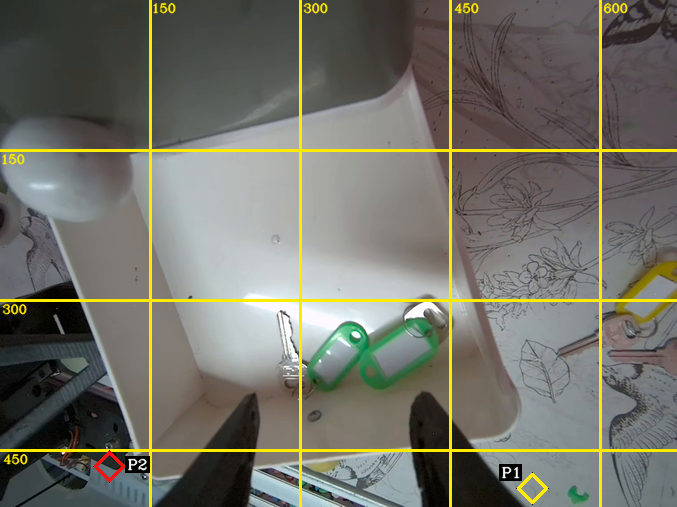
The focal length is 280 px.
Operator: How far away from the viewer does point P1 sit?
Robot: 239 millimeters
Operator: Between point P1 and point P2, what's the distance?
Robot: 441 millimeters
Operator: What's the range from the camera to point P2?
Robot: 334 millimeters
